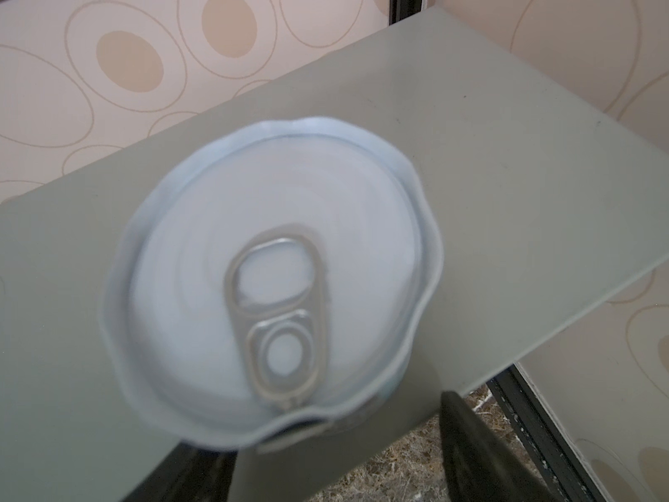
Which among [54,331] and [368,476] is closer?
[54,331]

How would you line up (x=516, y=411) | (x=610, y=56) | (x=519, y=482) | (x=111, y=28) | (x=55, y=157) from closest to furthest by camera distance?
(x=519, y=482)
(x=610, y=56)
(x=111, y=28)
(x=55, y=157)
(x=516, y=411)

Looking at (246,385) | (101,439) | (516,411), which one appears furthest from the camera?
(516,411)

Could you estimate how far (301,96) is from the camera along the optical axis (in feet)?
0.609

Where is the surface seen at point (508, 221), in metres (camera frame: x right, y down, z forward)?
(0.078, -0.012, 0.124)

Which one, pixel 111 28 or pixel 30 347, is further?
pixel 111 28

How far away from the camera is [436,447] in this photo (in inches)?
14.78

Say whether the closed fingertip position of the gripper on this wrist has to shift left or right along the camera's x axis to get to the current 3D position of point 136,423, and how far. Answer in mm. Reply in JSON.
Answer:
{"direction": "left", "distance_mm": 76}

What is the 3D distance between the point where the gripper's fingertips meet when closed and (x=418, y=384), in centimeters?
3.1

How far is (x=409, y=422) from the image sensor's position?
3.78 inches

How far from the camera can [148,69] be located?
0.312 metres

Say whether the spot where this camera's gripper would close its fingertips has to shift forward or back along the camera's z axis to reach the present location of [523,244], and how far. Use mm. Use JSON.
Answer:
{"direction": "forward", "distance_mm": 24}

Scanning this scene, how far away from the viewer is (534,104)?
0.153 m

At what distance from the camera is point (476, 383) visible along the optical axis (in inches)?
3.88

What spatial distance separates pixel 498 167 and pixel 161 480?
165 millimetres

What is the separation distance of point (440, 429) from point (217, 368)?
7.5cm

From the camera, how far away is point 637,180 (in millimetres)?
124

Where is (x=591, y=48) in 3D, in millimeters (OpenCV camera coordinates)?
(186, -137, 198)

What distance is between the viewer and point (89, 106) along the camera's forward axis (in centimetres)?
31.9

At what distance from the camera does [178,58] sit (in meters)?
0.314

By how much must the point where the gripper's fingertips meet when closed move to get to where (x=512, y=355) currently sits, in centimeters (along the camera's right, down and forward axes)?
(6.4, -1.4, 0.5)

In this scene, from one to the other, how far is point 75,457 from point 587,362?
44.2cm

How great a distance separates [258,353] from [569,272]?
12.2cm

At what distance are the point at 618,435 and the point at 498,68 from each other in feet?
1.315

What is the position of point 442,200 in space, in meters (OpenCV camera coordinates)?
(0.052, -0.023, 0.134)

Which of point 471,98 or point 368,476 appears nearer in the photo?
point 471,98

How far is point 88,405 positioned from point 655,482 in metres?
0.504
